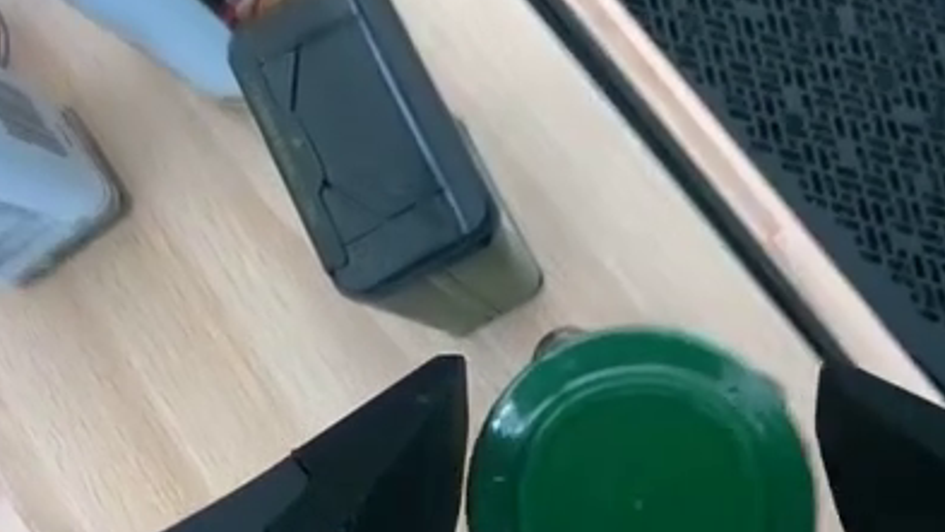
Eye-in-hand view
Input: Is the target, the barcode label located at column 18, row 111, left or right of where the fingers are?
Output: My answer: left.
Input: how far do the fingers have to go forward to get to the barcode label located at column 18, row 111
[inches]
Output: 3.9 inches in the pointing direction.
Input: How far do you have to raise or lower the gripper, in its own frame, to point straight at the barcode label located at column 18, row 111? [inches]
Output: The gripper should go 0.9 inches up.
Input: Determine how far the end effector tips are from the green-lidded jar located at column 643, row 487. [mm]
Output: 15 millimeters in a straight line.
